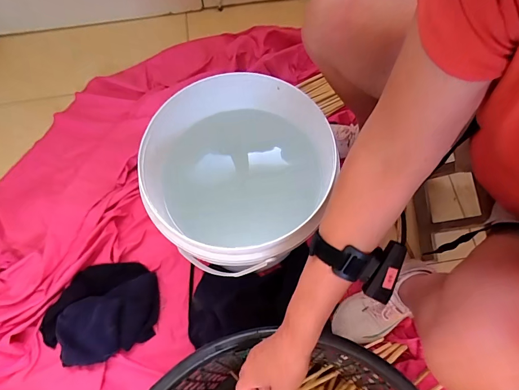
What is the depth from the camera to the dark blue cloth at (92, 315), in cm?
68.2
